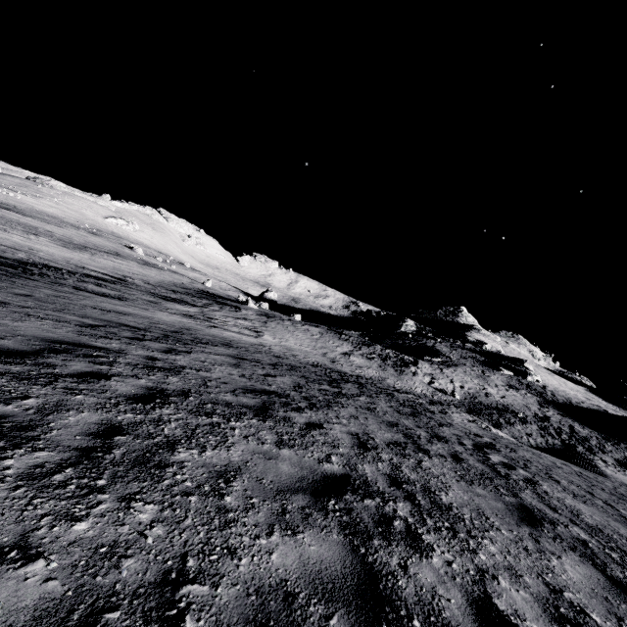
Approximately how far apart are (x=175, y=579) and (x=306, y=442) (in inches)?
136

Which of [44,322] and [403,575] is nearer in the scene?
[403,575]

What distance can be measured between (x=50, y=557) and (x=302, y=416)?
5.22 meters

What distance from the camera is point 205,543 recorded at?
243 cm

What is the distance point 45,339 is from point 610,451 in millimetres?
31078

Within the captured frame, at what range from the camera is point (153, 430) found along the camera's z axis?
394 cm

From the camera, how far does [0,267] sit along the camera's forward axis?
41.7ft

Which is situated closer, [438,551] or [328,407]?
[438,551]

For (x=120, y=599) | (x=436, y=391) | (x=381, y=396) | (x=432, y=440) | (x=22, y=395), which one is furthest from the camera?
(x=436, y=391)

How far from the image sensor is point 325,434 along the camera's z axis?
244 inches

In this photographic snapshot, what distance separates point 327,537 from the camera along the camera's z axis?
3025 millimetres

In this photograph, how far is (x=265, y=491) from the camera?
344 centimetres

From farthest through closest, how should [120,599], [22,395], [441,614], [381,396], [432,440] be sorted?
[381,396] → [432,440] → [22,395] → [441,614] → [120,599]

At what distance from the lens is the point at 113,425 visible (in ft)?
12.2

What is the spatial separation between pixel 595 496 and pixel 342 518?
10350 millimetres

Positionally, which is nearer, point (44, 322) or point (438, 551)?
point (438, 551)

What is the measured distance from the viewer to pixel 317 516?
10.9 feet

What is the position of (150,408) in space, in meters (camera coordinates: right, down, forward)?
(-2.39, 1.38, 4.59)

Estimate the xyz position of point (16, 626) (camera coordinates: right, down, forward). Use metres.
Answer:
(-1.43, 1.50, 1.50)

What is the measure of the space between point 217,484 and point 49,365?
11.8 feet

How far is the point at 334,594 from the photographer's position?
93.4 inches

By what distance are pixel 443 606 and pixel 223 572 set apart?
6.18 feet

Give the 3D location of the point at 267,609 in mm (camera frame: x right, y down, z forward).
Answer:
(-299, 1942, 2055)
